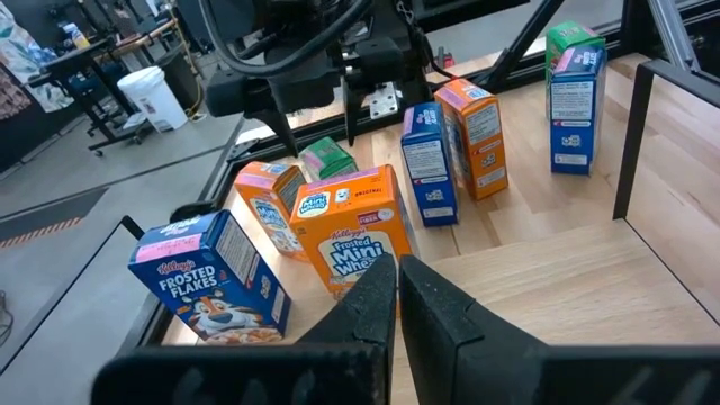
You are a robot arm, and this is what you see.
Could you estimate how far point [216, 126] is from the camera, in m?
3.52 metres
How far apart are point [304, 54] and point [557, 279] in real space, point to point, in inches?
10 inches
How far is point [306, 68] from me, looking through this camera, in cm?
27 centimetres
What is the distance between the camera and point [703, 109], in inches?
17 inches
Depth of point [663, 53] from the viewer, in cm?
55 centimetres
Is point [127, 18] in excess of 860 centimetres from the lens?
no
